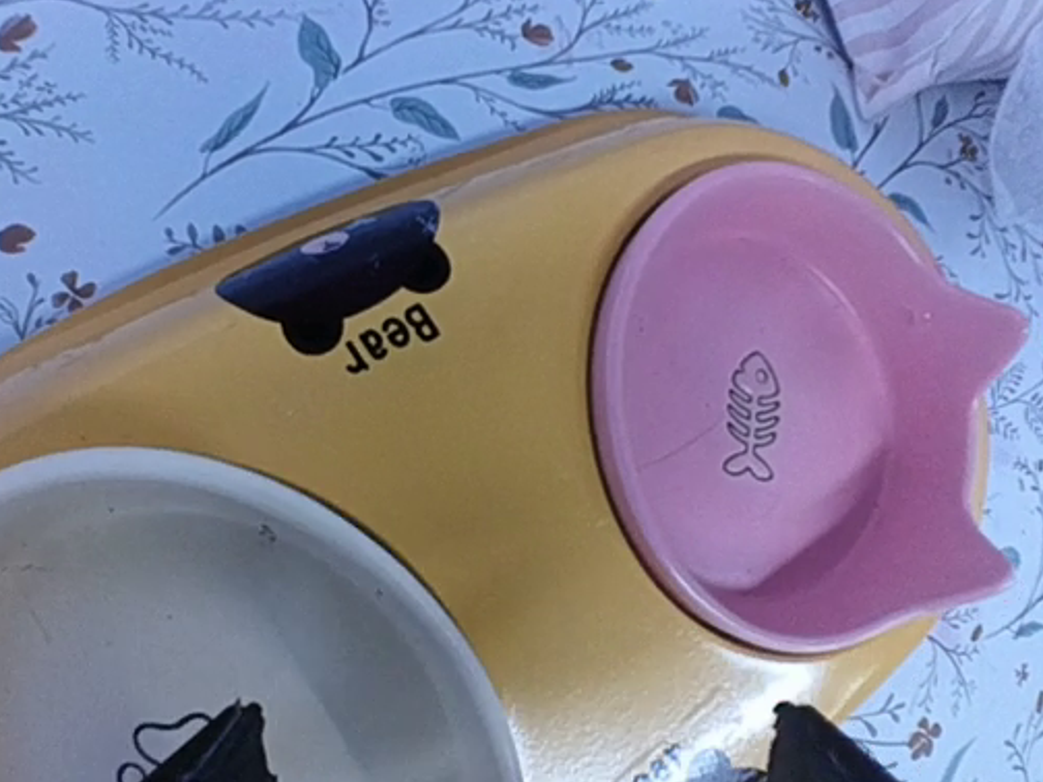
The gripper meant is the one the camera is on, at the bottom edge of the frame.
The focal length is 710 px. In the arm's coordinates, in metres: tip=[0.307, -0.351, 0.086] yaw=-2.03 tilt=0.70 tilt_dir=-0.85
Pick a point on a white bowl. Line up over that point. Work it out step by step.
White bowl: at (98, 592)
Where the gripper would land: (467, 700)
Gap right in the image ≈ -0.073 m
Gap up in the image ≈ 0.017 m
Image right, in the arm's axes = (cos(yaw), sin(yaw)) = (cos(-2.03), sin(-2.03)) = (-0.443, -0.896)
Image up, in the arm's axes = (-sin(yaw), cos(yaw)) = (0.896, -0.443)
Move = gap right × image right + gap up × image up = -0.073 × (-0.443, -0.896) + 0.017 × (0.896, -0.443) = (0.048, 0.058) m
Target = tip + move = (0.307, -0.351) + (0.048, 0.058) = (0.355, -0.293) m
Distance to move = √(0.048² + 0.058²) = 0.075 m
Lined up already (within 0.02 m)? 0.075 ≥ 0.02, so no
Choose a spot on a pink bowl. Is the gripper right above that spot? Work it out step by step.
Pink bowl: at (793, 371)
Where the gripper would land: (467, 700)
Gap right in the image ≈ 0.105 m
Gap up in the image ≈ 0.076 m
Image right, in the arm's axes = (cos(yaw), sin(yaw)) = (cos(-2.03), sin(-2.03)) = (-0.443, -0.896)
Image up, in the arm's axes = (-sin(yaw), cos(yaw)) = (0.896, -0.443)
Move = gap right × image right + gap up × image up = 0.105 × (-0.443, -0.896) + 0.076 × (0.896, -0.443) = (0.022, -0.128) m
Target = tip + move = (0.307, -0.351) + (0.022, -0.128) = (0.329, -0.479) m
Distance to move = √(0.022² + (-0.128)²) = 0.130 m
Lined up (within 0.02 m)? 0.130 ≥ 0.02, so no
